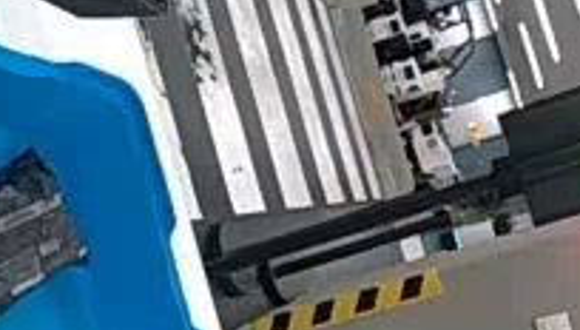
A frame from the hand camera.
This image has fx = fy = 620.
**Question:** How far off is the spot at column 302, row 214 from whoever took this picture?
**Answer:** about 377.8 cm

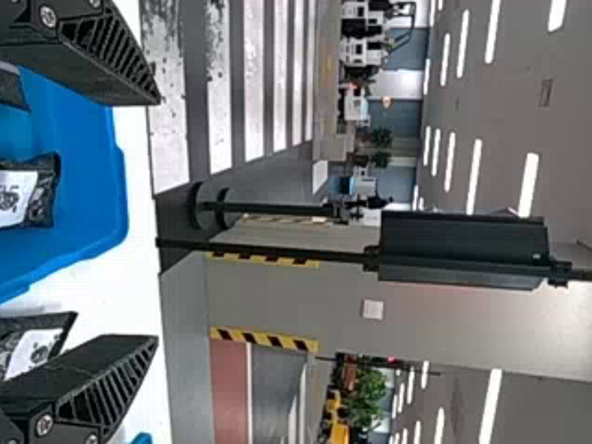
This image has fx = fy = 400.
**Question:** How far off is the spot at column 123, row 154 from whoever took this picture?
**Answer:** about 51.5 cm

